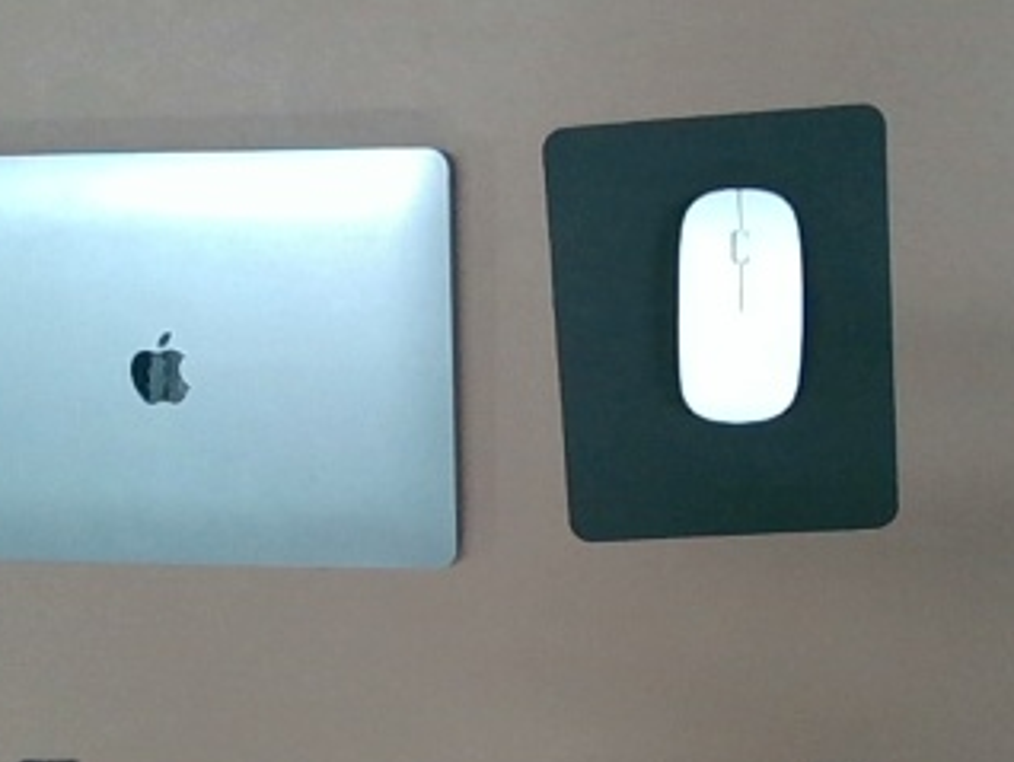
In terms of actual physical length, which is longer, the white mouse or the silver laptop? silver laptop
In the photo, does the white mouse lie right or left of the silver laptop? right
